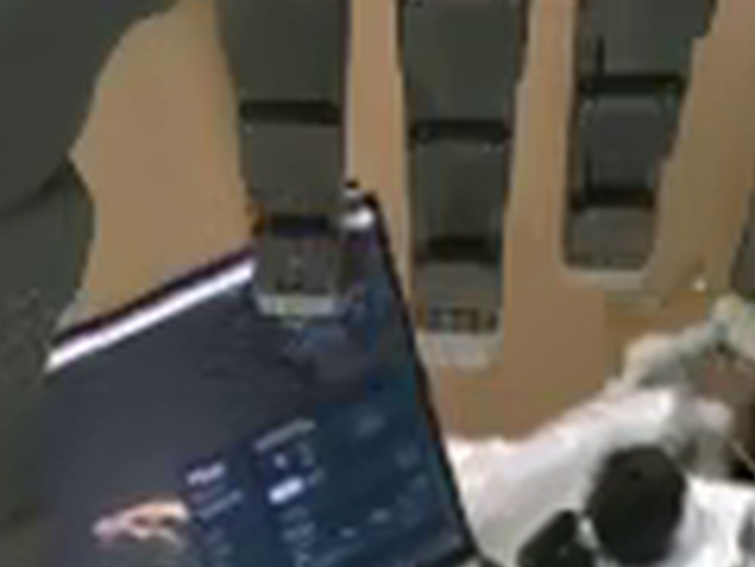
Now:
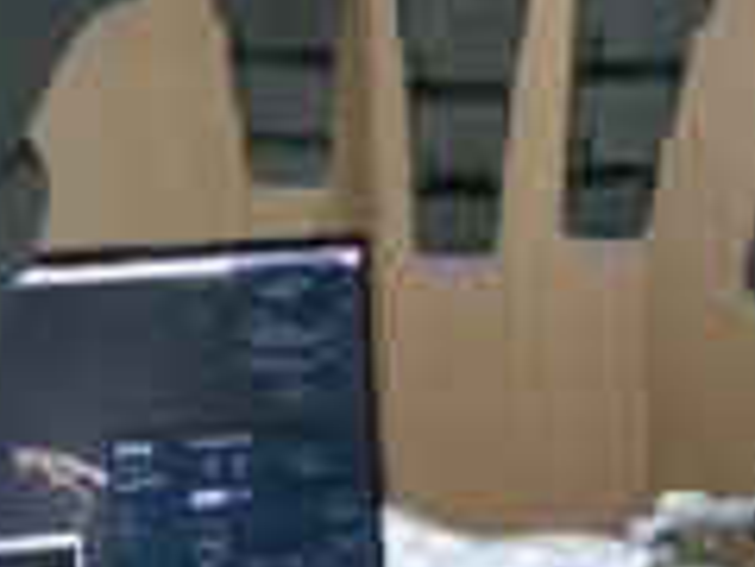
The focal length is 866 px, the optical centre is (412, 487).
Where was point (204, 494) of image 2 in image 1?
[281, 489]
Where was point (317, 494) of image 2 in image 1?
[381, 448]
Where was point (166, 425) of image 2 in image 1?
[231, 440]
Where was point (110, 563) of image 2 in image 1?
out of view
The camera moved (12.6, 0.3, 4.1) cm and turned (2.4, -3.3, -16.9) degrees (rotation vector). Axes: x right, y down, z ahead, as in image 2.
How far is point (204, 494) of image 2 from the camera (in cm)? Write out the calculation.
Match in image 1: (281, 489)
Lens distortion: small
Corrected for the turn = (281, 489) rotated by (-2.4, 3.3, 16.9) degrees = (331, 494)
Parallax in x = 331 - 204 = 127 px
Pixels from centre = 331 - 412 = -81 px
Depth = (focal length * move right - pixels from centre * move ahead) / parallax = (866 * 12.6 - (-81) * 4.1) / 127 = (10911.6 - (-332.1)) / 127 = 11243.7 / 127 = 88.5 cm
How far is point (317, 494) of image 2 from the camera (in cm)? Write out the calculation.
Match in image 1: (381, 448)
Lens distortion: small, but non-square pixels can throw off triangulation
Depth ~ 91.1 cm
